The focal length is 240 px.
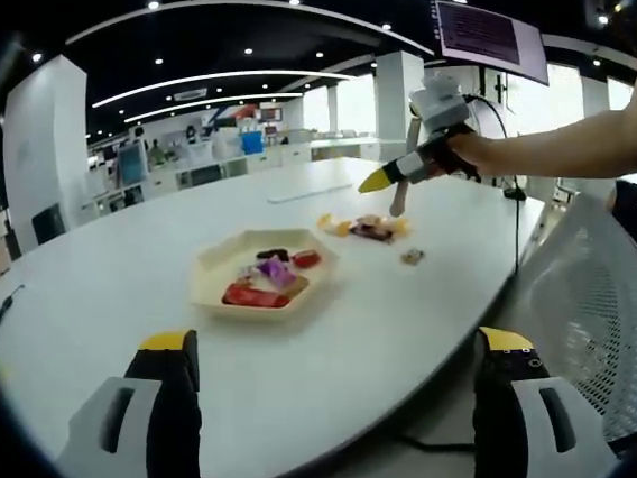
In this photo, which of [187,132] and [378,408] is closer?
[378,408]

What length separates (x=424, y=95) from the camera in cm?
23.3

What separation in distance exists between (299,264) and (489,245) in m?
0.340

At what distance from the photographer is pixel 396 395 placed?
157mm

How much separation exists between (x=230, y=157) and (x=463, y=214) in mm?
2432

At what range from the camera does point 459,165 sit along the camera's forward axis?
10.07 inches

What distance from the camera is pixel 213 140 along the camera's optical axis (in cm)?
224.4

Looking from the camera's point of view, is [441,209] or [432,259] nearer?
[432,259]

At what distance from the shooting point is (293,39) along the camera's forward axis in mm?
3111

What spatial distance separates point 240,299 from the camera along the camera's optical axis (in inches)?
10.27

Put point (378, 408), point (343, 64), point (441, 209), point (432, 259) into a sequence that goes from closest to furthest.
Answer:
1. point (378, 408)
2. point (432, 259)
3. point (441, 209)
4. point (343, 64)

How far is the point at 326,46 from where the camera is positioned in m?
3.547

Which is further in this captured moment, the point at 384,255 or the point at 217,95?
the point at 217,95

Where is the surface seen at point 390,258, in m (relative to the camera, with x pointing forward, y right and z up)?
(0.353, 0.111, -0.031)

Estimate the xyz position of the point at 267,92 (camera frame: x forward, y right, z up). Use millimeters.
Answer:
(5673, -1518, 4108)

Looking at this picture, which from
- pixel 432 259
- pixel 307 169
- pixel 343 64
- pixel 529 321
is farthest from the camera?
pixel 343 64

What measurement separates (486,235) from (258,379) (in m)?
0.461

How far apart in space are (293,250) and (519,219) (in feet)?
1.834

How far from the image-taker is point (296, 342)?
0.730ft

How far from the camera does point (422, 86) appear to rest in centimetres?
371.4

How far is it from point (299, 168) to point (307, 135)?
309.0 cm

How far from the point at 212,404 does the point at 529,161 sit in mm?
433

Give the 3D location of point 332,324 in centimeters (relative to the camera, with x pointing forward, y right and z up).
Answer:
(24.2, 1.4, -9.2)
